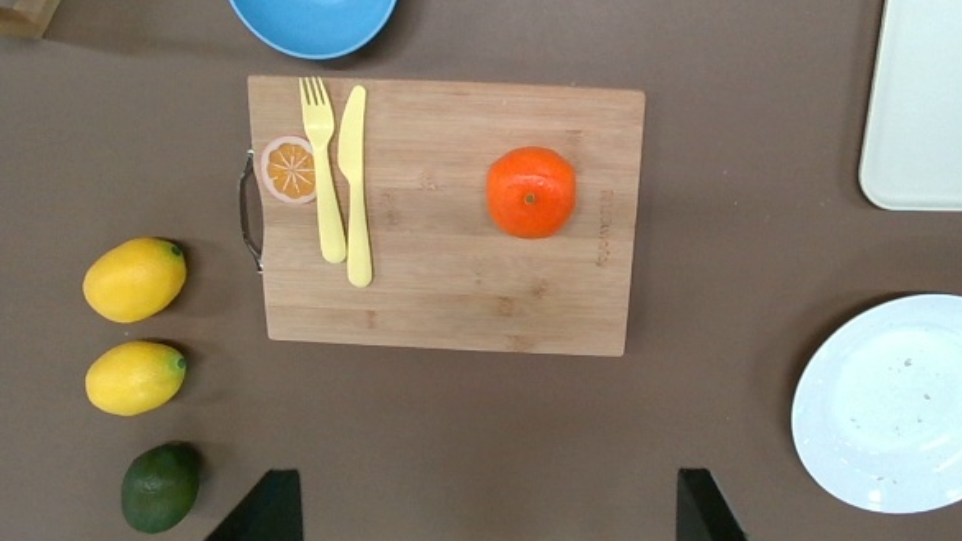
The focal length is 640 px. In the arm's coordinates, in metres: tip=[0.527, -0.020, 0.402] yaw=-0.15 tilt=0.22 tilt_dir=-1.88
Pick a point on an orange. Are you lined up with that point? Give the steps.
Orange: pixel (531, 184)
Spot straight below the gripper: (532, 191)
Gap right in the image ≈ -0.001 m
Gap up in the image ≈ 0.005 m
Image right, in the arm's axes = (cos(yaw), sin(yaw)) = (cos(-0.15), sin(-0.15)) = (0.989, -0.149)
Image up, in the arm's axes = (-sin(yaw), cos(yaw)) = (0.149, 0.989)
Move = gap right × image right + gap up × image up = -0.001 × (0.989, -0.149) + 0.005 × (0.149, 0.989) = (0.000, 0.005) m
Target = tip + move = (0.527, -0.020) + (0.000, 0.005) = (0.527, -0.015) m
Length of the move = √(0.000² + 0.005²) = 0.005 m
Lined up (within 0.02 m)? 0.005 < 0.02, so yes
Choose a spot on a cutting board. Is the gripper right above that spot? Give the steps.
Cutting board: pixel (462, 285)
Spot straight below the gripper: (532, 191)
Gap right in the image ≈ -0.065 m
Gap up in the image ≈ -0.097 m
Image right, in the arm's axes = (cos(yaw), sin(yaw)) = (cos(-0.15), sin(-0.15)) = (0.989, -0.149)
Image up, in the arm's axes = (-sin(yaw), cos(yaw)) = (0.149, 0.989)
Move = gap right × image right + gap up × image up = -0.065 × (0.989, -0.149) + (-0.097) × (0.149, 0.989) = (-0.079, -0.086) m
Target = tip + move = (0.527, -0.020) + (-0.079, -0.086) = (0.448, -0.106) m
Length of the move = √((-0.079)² + (-0.086)²) = 0.117 m
Lined up (within 0.02 m)? 0.117 ≥ 0.02, so no
